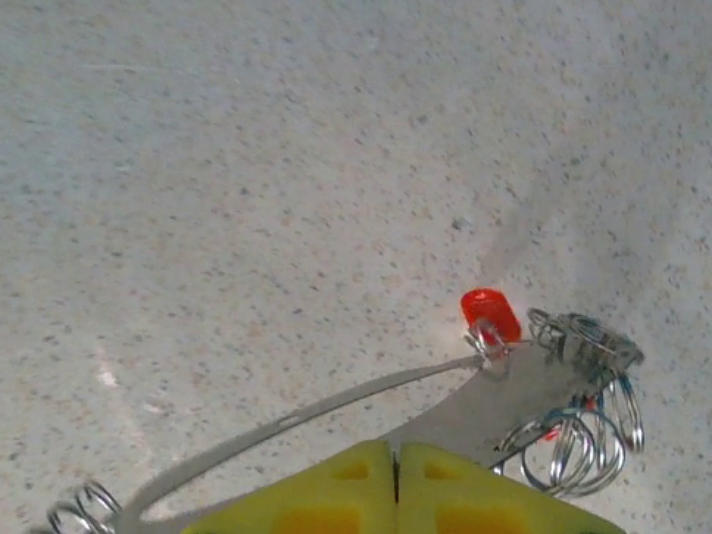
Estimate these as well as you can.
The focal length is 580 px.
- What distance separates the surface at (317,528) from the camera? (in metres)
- 0.073 m.
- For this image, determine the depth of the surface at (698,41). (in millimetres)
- 311 mm.
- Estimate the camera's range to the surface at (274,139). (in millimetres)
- 321 mm.
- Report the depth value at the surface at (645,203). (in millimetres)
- 290 mm.
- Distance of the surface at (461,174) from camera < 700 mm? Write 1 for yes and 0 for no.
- 1
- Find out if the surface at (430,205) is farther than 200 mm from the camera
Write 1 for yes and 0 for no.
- 1
